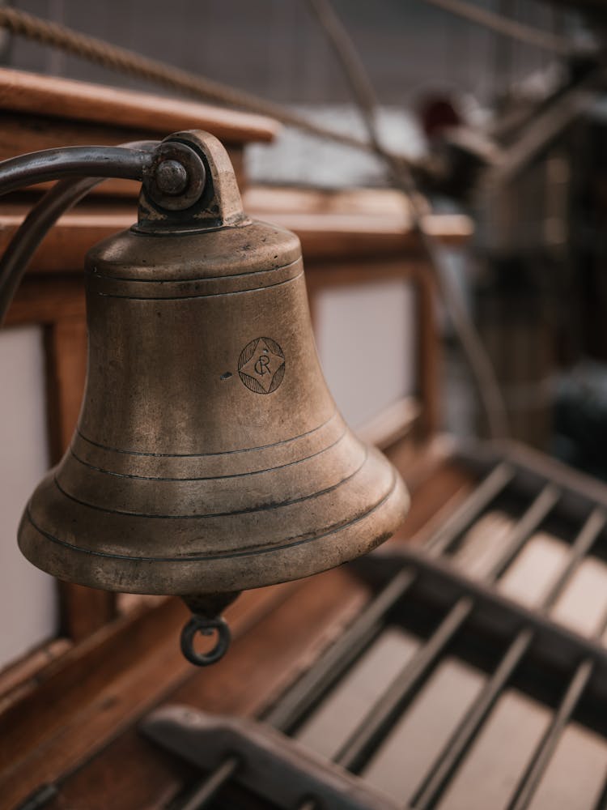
Query: Could you work out the distance between the bell rim located at (219, 566) and pixel (137, 473), in centimeters?
Result: Around 7.4 centimeters
Query: Could you work out the distance between the metal ring loop located at (205, 631) and the brass bell located at (205, 411), in centimeters?
Result: Around 13.0 centimeters
Query: Could you work out the distance between pixel (173, 375) and the metal rod located at (435, 647), in centimeters?
Result: Around 66.0 centimeters
Query: Could you work out the distance between pixel (87, 661) and pixel (50, 453), in centimeters?
Result: Around 19.3 centimeters
Query: What's the z-distance of the metal ring loop from the camera, in centimeters?
Result: Around 73.7 centimeters
Query: The bell rim — depth, in centimeters?
Result: Around 66.2 centimeters
